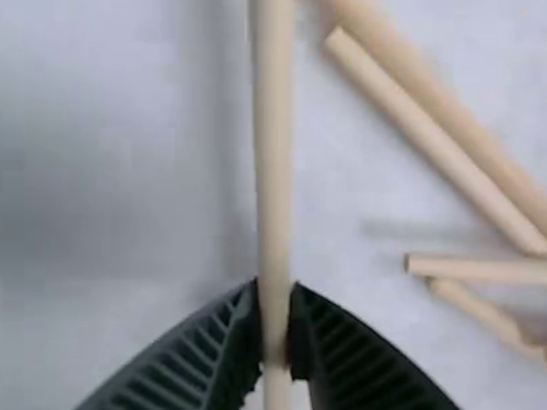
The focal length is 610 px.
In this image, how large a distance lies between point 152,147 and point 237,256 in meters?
0.030

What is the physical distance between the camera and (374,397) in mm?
98

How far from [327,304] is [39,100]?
66 millimetres

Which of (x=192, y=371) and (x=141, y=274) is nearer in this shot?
(x=192, y=371)

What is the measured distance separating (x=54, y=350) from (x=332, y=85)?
0.091 m

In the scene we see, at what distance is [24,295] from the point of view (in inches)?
5.42

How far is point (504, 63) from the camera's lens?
0.349 ft

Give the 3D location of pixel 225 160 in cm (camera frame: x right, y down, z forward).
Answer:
(-0.9, -0.9, 11.9)

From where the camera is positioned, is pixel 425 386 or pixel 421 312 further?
pixel 421 312

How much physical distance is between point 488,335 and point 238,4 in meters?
0.096

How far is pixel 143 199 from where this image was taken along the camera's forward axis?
4.87 inches

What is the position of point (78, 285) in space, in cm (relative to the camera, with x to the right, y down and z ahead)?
(-4.3, 1.8, 13.6)

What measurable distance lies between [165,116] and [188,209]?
2.1 cm

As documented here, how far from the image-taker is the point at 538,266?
12.8 cm

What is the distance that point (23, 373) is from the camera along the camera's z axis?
0.151 meters

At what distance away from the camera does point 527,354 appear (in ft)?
0.472

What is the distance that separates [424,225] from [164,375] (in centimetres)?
6.0

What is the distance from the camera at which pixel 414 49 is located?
0.106 m

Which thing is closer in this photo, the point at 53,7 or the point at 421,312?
the point at 53,7

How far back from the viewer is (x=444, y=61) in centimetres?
10.7

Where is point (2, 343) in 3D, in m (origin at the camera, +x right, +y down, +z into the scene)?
(-0.063, 0.032, 0.146)
